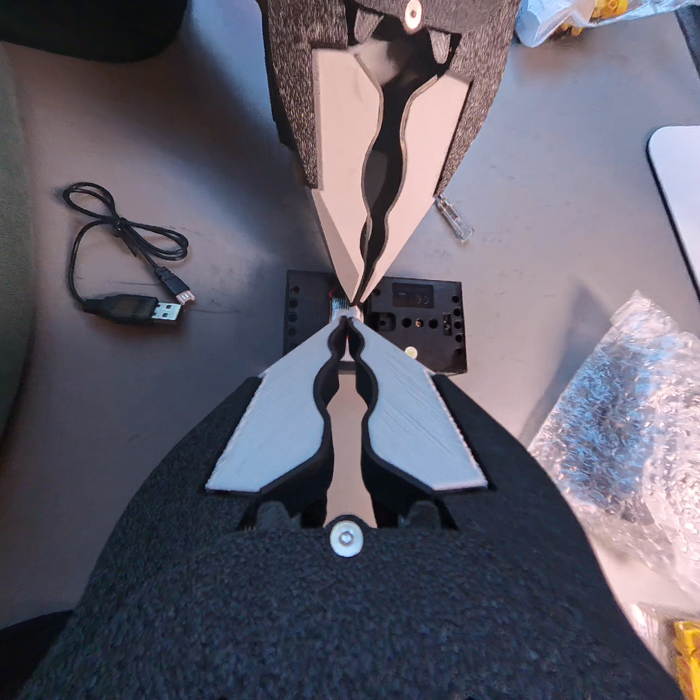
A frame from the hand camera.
**Question:** Looking at this photo, is point (449, 143) farther from the camera than point (216, 237)?
**Answer:** No

**Question:** Find the depth of point (369, 87). Give it in centimeters. No need to be exact.
**Answer:** 11

**Question:** How much farther into the scene does point (570, 360) lie than point (142, 261) (centimeters)? No need to be exact.
**Answer:** 3

**Question:** Tell me the distance between point (216, 237) and point (233, 349). Give it in centimeters. No need to be exact.
**Answer:** 7

**Question:** Depth estimate for point (233, 349), please. Give it in centimeters. No need to be exact.
**Answer:** 18

**Question:** Say the depth of point (506, 595). Give it in centimeters. No need to be exact.
**Answer:** 5

